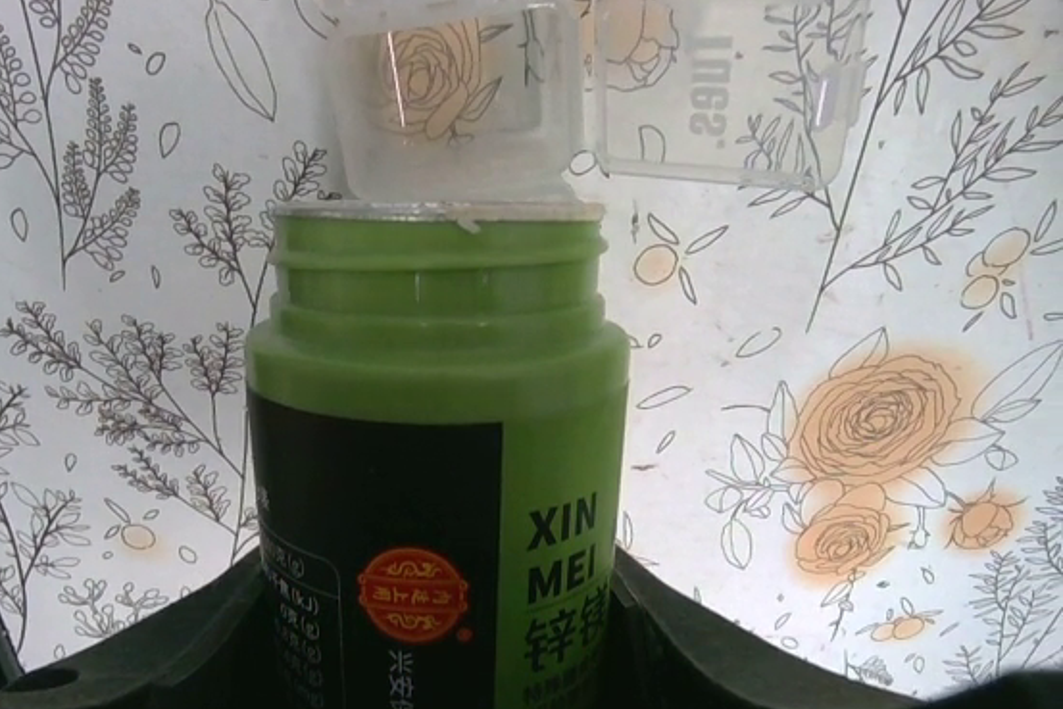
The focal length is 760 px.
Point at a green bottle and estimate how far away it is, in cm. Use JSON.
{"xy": [437, 358], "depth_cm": 7.8}
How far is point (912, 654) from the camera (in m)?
0.24
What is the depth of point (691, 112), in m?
0.14
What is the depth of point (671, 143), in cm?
14.6
